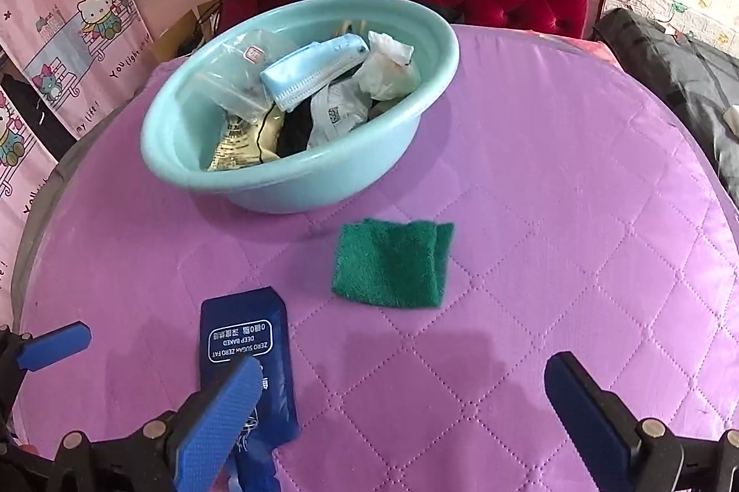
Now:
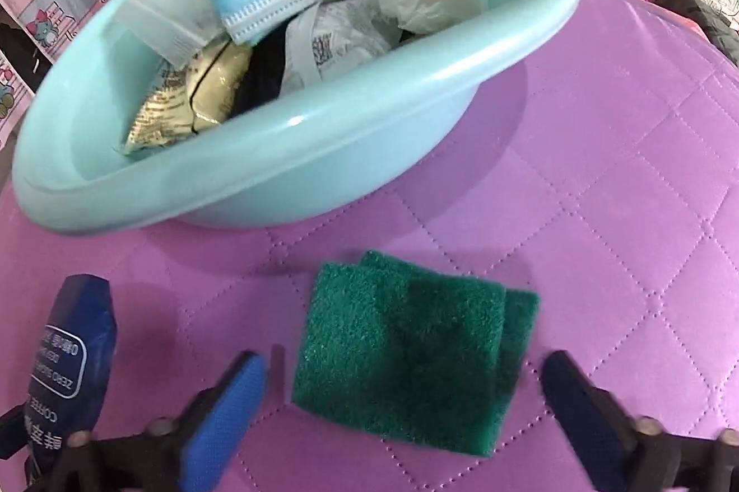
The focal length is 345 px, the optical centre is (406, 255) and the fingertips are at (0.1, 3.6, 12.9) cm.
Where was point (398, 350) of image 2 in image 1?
[385, 259]
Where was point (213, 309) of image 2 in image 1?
[275, 262]
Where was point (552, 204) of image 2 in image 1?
[466, 185]
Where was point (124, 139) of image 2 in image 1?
[202, 168]
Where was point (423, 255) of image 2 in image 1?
[395, 217]
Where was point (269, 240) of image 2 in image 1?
[307, 221]
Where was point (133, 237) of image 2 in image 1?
[208, 231]
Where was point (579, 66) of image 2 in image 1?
[487, 103]
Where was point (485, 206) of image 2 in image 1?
[427, 190]
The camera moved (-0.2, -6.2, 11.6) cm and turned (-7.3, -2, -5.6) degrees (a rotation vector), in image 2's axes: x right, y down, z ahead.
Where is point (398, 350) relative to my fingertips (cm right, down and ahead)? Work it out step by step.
In image 1: (385, 259)
Lens distortion: small
Without the rotation = (385, 259) rotated by (7.3, 2, 5.6) degrees = (399, 213)
Parallax in y = 213 − 350 = -137 px
Pixels from centre = 213 − 255 = -42 px
Depth = (focal length × move down − pixels from centre × move ahead) ÷ parallax = (345 × (-6.2) − (-42) × 11.6) ÷ (-137) = (-2139 − (-487.2)) ÷ (-137) = -1651.8 ÷ (-137) = 12.1 cm
Right of the camera = (x − centre x) × depth ÷ focal length = (398 − 406) × 12.1 ÷ 345 = -0.3 cm
Down from the camera = (y − centre y) × depth ÷ focal length = (350 − 255) × 12.1 ÷ 345 = 3.3 cm
From the fingertips = (right, down, depth) − fingertips = (-0.3, 3.3, 12.1) − (0.1, 3.6, 12.9) = (-0.4, -0.3, -0.8) cm
If I closed now, would that point be between the fingertips? yes
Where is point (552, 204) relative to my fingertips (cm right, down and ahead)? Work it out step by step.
In image 1: (466, 185)
Lens distortion: too large to triangulate
Depth by eye ≈ 14.3 cm
Right of the camera ≈ 6.5 cm
Down from the camera ≈ -2.3 cm
From the fingertips = (right, down, depth) − fingertips = (6.5, -2.3, 14.3) − (0.1, 3.6, 12.9) = (6.4, -5.9, 1.4) cm
If I closed now, would that point be between the fingertips? no
